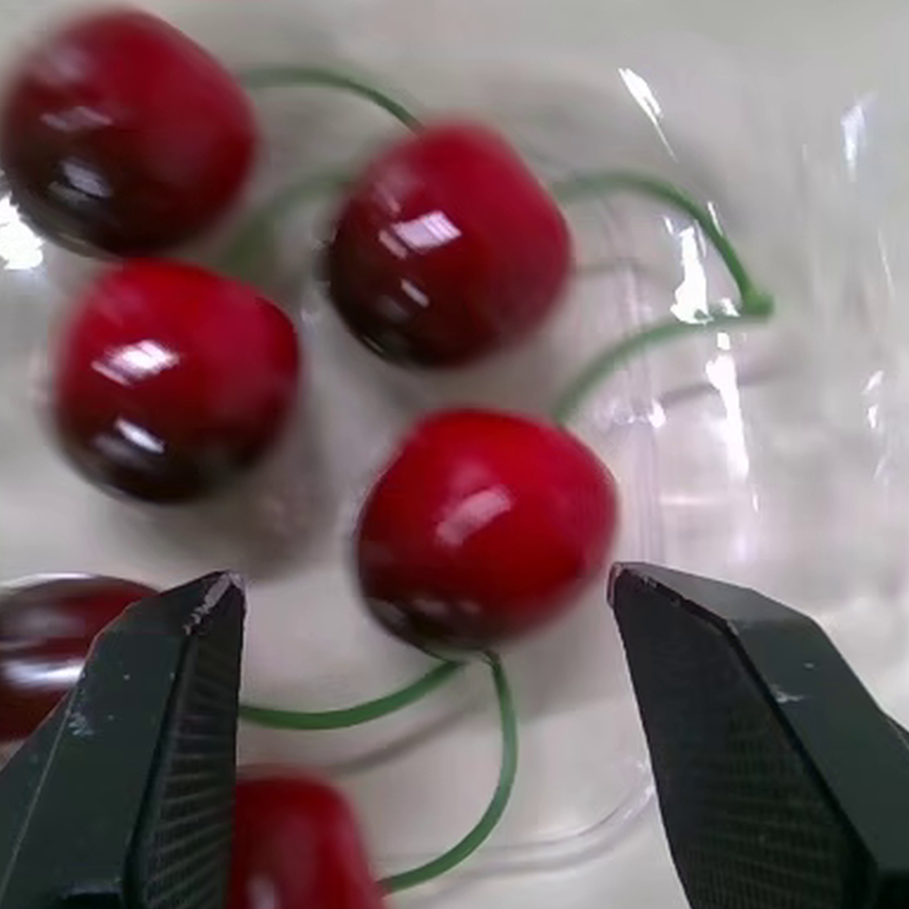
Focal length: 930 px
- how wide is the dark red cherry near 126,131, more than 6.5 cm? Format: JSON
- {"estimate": false}
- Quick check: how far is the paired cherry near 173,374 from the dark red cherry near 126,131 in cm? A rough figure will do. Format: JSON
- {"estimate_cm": 3}
